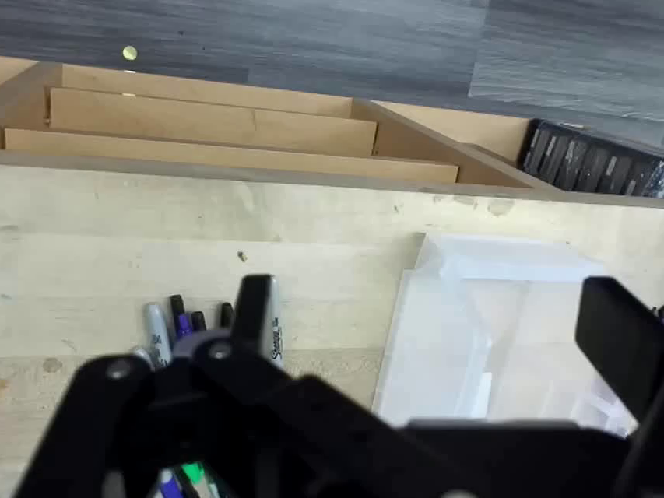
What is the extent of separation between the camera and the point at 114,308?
400 millimetres

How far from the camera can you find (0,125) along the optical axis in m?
0.60

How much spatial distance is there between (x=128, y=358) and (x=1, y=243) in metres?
0.30

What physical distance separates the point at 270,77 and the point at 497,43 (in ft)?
1.93

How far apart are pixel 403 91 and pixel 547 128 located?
1.162 ft

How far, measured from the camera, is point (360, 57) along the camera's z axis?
1.35 meters

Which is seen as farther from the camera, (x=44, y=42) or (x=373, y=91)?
(x=373, y=91)

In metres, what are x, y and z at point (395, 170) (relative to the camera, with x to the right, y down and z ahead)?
(0.090, -0.112, 0.817)

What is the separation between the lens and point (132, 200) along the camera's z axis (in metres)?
0.37

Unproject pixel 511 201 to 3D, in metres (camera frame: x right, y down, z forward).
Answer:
(0.145, -0.039, 0.463)

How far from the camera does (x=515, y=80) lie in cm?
149.7

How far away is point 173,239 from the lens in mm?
393

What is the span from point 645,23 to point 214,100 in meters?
1.20

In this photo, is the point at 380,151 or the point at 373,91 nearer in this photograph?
the point at 380,151

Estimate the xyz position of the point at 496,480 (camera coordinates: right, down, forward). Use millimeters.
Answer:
(24, 34, 85)

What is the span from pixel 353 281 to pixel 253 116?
0.66 m

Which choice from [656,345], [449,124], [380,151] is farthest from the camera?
[449,124]

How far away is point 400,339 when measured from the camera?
48.0 centimetres

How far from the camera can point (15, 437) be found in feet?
1.37

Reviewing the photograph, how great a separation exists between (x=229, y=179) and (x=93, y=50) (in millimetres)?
963

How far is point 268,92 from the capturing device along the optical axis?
116.5cm

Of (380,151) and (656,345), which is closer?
(656,345)

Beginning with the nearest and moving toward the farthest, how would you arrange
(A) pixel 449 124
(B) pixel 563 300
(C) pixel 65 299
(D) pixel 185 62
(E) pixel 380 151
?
(C) pixel 65 299
(B) pixel 563 300
(E) pixel 380 151
(D) pixel 185 62
(A) pixel 449 124
